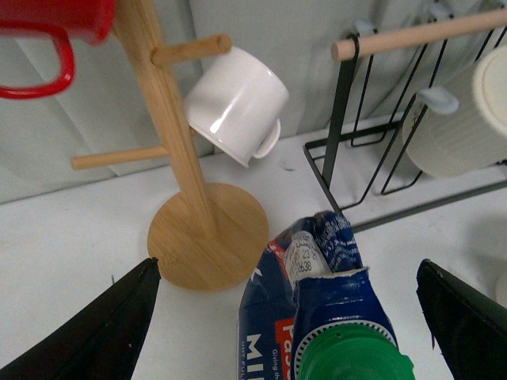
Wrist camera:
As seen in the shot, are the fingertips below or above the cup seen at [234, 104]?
The fingertips appear below the cup seen at [234, 104] in the shot.
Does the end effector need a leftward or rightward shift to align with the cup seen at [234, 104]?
Left, no doubt.
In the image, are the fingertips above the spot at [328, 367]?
Yes.
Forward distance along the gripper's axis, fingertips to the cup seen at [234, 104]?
The cup seen at [234, 104]: 14.7 centimetres.
